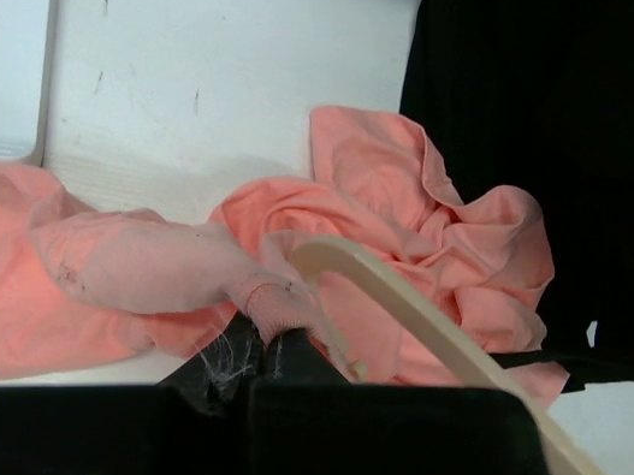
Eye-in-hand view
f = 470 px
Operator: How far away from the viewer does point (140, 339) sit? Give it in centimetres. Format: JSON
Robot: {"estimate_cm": 26.9}
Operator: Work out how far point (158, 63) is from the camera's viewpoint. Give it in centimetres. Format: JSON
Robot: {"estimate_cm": 32.5}
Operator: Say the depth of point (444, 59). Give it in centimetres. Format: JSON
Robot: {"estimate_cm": 38.8}
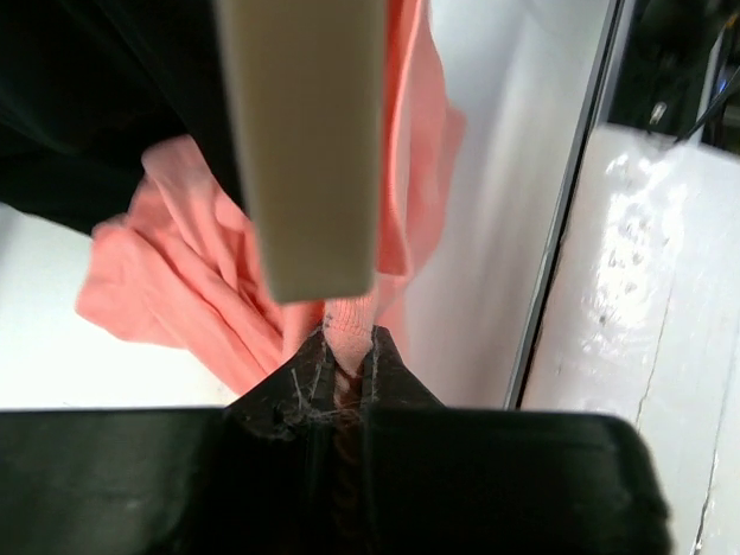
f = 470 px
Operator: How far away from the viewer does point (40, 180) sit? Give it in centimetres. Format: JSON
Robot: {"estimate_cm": 44.7}
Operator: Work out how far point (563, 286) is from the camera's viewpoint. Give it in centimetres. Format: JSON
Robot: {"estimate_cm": 38.9}
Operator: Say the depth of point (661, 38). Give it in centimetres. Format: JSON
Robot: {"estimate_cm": 40.5}
